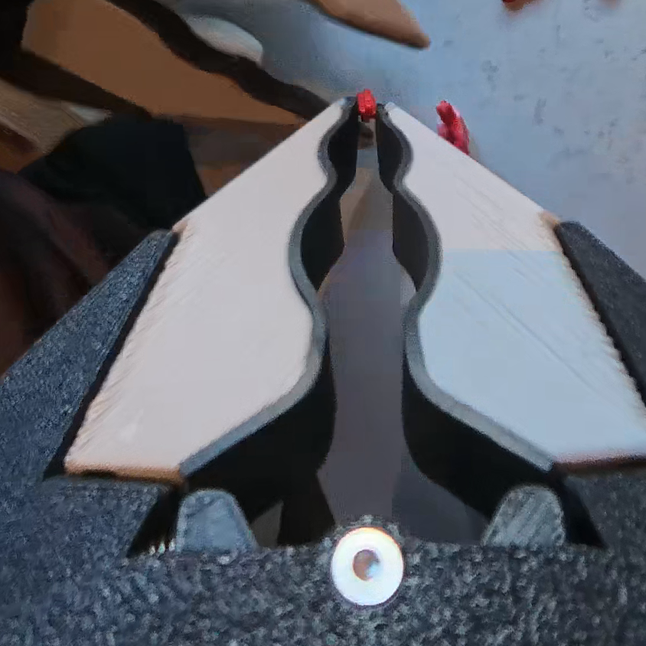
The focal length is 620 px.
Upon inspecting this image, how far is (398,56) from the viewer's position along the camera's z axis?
20.1 centimetres

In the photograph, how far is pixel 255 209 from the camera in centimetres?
9.9

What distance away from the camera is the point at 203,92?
0.163 metres

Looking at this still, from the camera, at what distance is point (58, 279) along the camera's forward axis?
0.820 feet

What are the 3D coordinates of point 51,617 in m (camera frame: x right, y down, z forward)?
(-0.021, 0.021, 0.057)

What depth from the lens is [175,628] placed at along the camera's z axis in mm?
56

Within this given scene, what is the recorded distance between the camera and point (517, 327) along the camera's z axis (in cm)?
8.0

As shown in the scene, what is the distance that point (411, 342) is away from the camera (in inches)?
3.15

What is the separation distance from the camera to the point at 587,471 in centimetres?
6.7

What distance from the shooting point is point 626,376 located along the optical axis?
74 mm
